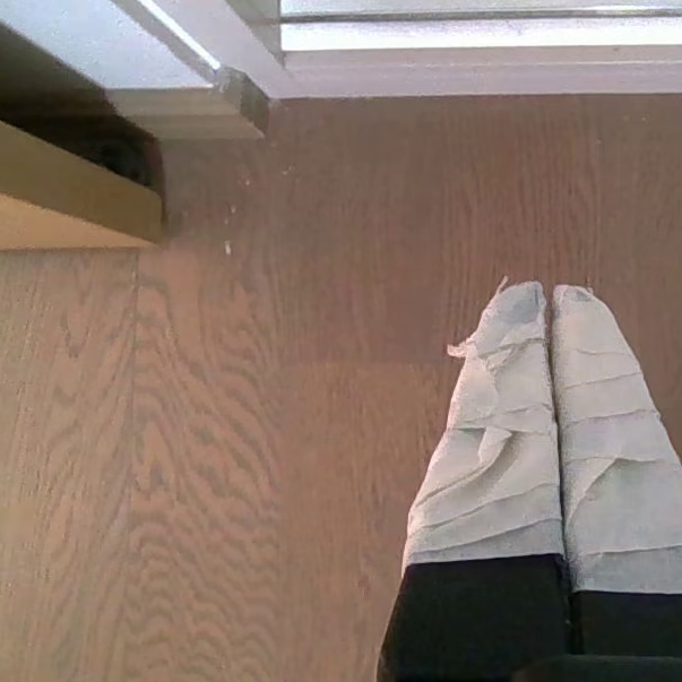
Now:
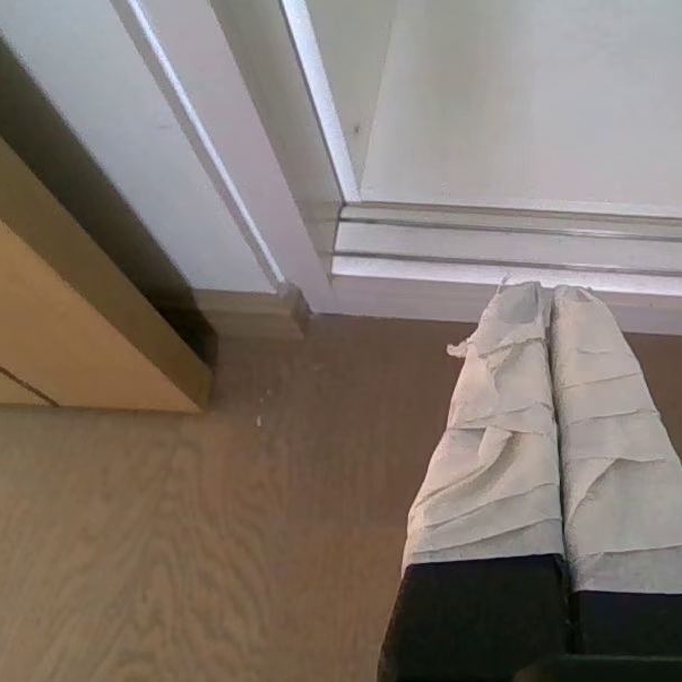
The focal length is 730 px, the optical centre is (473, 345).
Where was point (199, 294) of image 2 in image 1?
[115, 96]
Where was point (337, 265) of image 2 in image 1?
[287, 36]
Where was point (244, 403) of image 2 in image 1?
[207, 226]
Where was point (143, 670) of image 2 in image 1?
[155, 530]
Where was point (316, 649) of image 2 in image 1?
[333, 500]
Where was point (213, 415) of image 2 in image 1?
[172, 245]
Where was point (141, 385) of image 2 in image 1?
[68, 230]
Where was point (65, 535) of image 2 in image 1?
[38, 396]
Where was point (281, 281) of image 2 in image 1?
[216, 68]
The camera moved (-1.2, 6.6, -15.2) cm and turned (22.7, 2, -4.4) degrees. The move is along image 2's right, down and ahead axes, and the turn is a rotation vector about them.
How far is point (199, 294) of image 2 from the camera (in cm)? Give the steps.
In image 1: (115, 96)
Lens distortion: small
With the camera's turn undone = (115, 96) rotated by (-22.7, -2, 4.4) degrees = (113, 366)
Parallax in x = 113 - 199 = -86 px
Pixels from centre = 113 - 473 = -360 px
Depth = (focal length * move right - pixels from centre * move ahead) / parallax = (730 * (-1.2) - (-360) * (-15.2)) / (-86) = (-876 - 5472) / (-86) = -6348 / (-86) = 73.8 cm
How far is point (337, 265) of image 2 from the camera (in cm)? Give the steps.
In image 1: (287, 36)
Lens distortion: small
With the camera's turn undone = (287, 36) rotated by (-22.7, -2, 4.4) degrees = (288, 327)
Parallax in y = 327 - 265 = 62 px
Pixels from centre = 327 - 345 = -18 px
Depth = (focal length * move down - pixels from centre * move ahead) / parallax = (730 * 6.6 - (-18) * (-15.2)) / 62 = (4818 - 273.6) / 62 = 4544.4 / 62 = 73.3 cm
